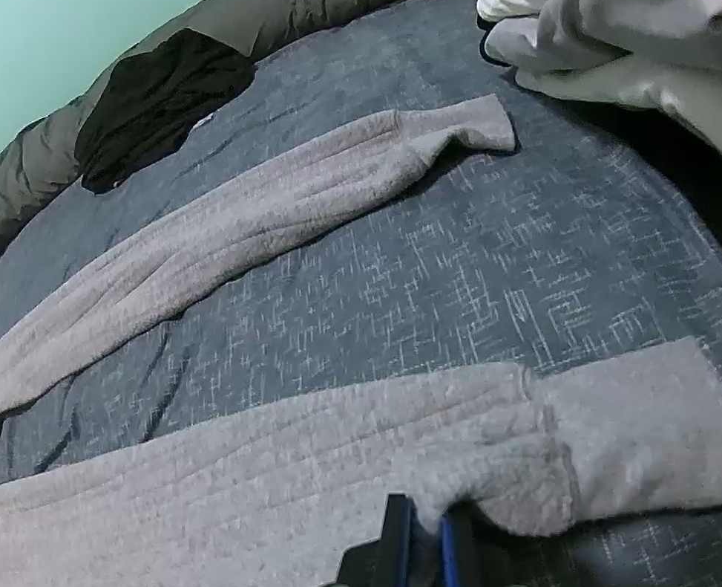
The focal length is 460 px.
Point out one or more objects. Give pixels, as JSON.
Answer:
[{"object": "bed", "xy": [683, 328]}]

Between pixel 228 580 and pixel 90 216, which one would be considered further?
pixel 90 216

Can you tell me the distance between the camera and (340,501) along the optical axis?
6.91 inches

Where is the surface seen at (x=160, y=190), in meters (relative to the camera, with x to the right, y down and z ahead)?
(-0.268, -0.147, 0.563)

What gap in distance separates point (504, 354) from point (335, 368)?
0.09m

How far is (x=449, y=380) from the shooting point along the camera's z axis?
18.4cm

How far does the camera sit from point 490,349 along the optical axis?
0.20m

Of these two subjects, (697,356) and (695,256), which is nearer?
(697,356)

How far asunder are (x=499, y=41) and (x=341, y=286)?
21.5 cm

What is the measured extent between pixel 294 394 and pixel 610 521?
0.17 m

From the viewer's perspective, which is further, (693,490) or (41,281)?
(41,281)

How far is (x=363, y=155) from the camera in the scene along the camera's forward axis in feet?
1.16

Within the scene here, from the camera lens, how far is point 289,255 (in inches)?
13.15

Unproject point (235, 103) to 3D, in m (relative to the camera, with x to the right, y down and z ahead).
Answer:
(-0.206, -0.312, 0.678)

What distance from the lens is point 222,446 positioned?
0.746 feet

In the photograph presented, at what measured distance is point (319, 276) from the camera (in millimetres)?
302

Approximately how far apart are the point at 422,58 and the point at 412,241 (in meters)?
0.34

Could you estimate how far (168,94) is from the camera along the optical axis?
71.1 cm
